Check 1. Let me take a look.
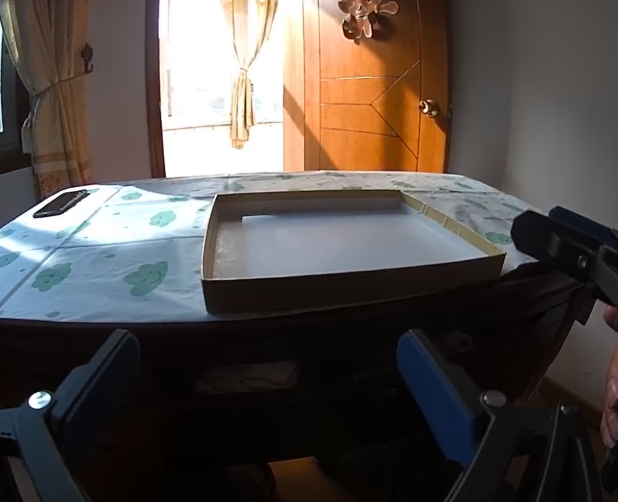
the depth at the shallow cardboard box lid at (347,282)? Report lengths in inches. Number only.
9.4
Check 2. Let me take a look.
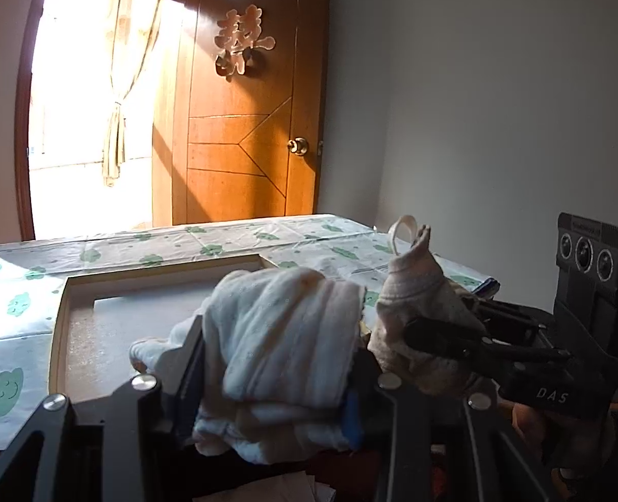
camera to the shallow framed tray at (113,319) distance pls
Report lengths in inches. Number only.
11.9
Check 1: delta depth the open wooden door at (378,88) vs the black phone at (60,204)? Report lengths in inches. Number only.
25.0
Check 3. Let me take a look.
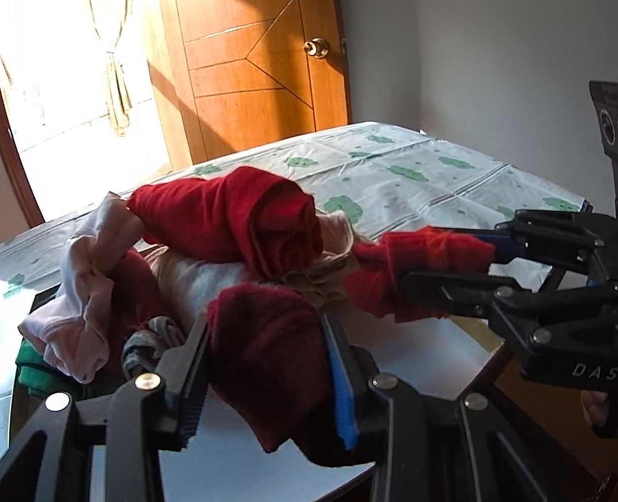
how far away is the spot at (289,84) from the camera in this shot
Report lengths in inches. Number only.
39.8
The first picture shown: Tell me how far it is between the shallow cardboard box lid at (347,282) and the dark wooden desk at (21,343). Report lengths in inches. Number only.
11.7
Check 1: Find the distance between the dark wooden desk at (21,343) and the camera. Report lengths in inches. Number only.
7.1
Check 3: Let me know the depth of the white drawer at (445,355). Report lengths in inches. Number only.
7.6
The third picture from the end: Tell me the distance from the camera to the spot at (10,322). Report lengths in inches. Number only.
6.8
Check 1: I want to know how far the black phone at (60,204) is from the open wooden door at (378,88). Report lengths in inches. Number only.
44.8
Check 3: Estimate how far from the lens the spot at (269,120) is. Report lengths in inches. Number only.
44.8
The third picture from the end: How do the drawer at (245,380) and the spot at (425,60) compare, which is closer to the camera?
drawer at (245,380)
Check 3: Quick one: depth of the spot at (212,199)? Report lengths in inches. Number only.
7.1
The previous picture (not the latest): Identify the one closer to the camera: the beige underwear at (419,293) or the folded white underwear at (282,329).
folded white underwear
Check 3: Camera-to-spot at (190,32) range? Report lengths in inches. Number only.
40.4
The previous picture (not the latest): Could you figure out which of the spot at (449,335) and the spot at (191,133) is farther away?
spot at (191,133)
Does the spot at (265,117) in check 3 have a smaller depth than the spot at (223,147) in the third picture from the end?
yes
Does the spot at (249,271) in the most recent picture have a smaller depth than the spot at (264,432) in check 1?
yes
